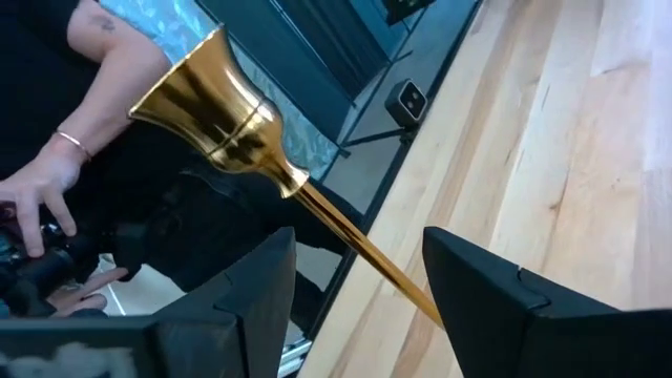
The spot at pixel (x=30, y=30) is 43.0 cm above the table.
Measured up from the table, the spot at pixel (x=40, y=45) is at 41.0 cm.
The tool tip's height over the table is 16.5 cm.
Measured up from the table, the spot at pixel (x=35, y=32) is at 42.4 cm.
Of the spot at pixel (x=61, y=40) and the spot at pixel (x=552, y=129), the spot at pixel (x=61, y=40) is higher.
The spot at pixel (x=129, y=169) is 21.2 cm above the table.
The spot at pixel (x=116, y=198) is 19.6 cm above the table.
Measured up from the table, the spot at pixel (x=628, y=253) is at 0.0 cm.
